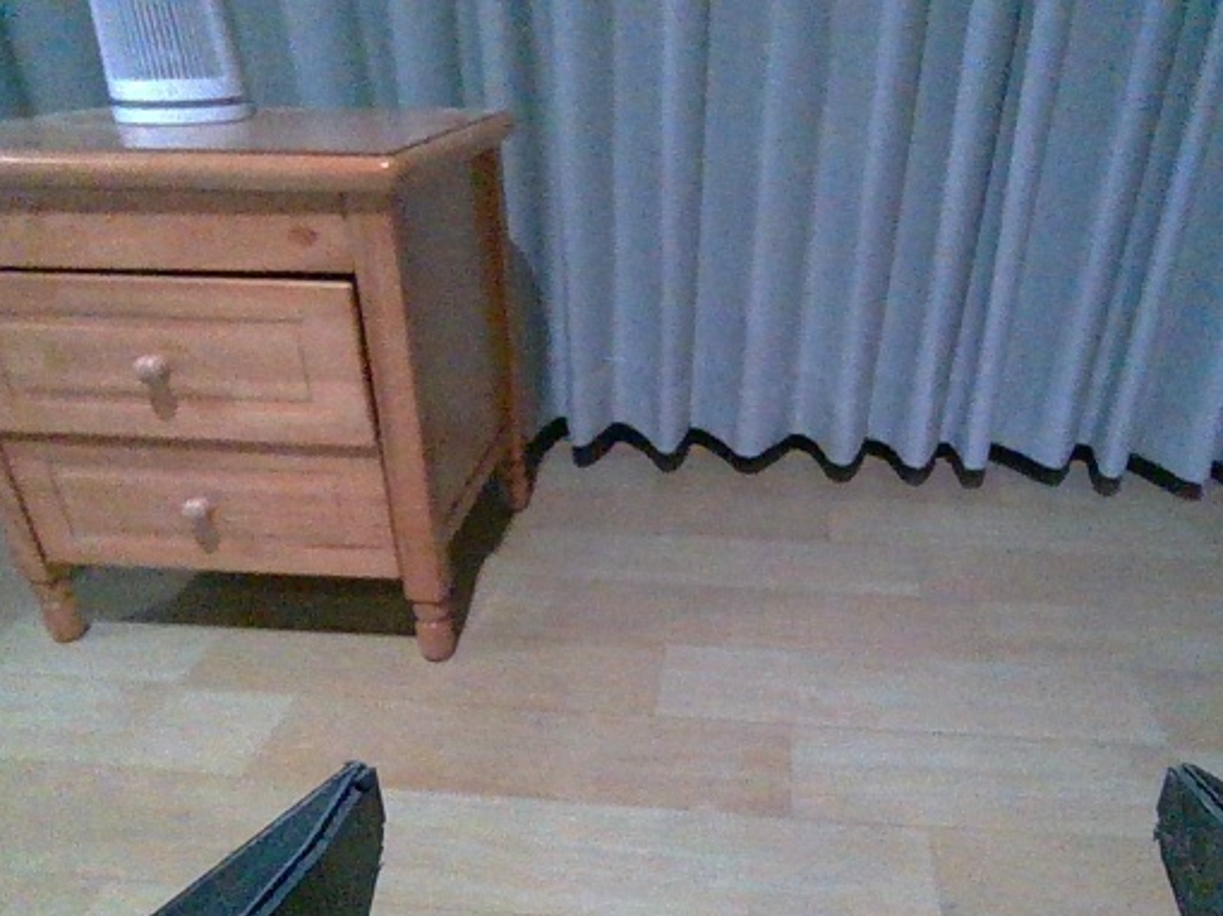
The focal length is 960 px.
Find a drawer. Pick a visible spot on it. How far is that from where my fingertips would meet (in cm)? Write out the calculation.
Where the fingertips would meet: pixel (761, 801), depth ≈ 10.0 cm
Drawer: pixel (58, 353), depth ≈ 82.1 cm
Forward = object depth - fingertip depth = 82.1 - 10.0 = 72.1 cm
Right of the fingertips ≈ -55.3 cm
Down from the fingertips ≈ -22.5 cm
Distance = sqrt(forward^2 + right^2 + down^2) = sqrt(72.1^2 + (-55.3)^2 + (-22.5)^2) = 93.6 cm
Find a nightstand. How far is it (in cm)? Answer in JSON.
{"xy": [219, 346], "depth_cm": 81.6}
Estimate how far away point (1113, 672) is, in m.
1.038
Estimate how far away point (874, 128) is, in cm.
102.2
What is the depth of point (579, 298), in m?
1.140
